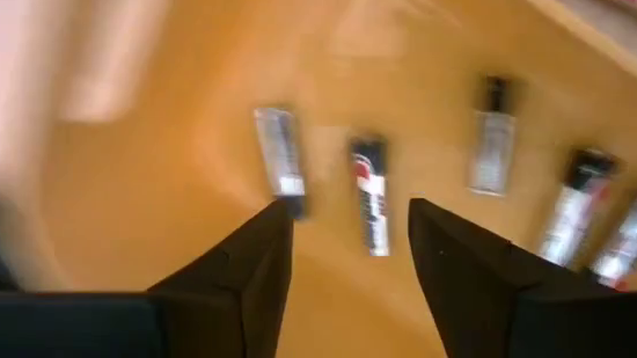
* **L/R offset to the thinner battery near (593, 167):** right 3.5 inches
* **fingertips to the thinner battery near (593, 167) along approach axis:** 1.1 inches
